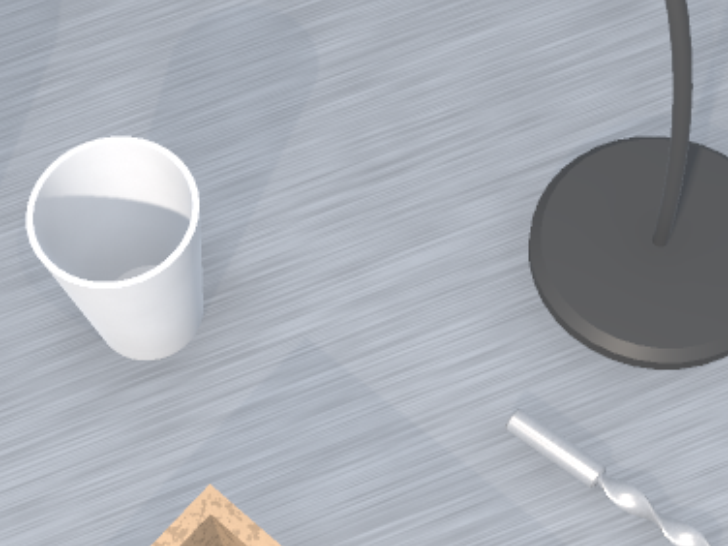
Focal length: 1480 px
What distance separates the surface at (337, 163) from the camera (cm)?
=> 75.2 centimeters
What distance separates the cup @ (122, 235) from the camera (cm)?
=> 70.0 centimeters
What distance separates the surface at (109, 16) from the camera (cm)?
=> 79.9 centimeters
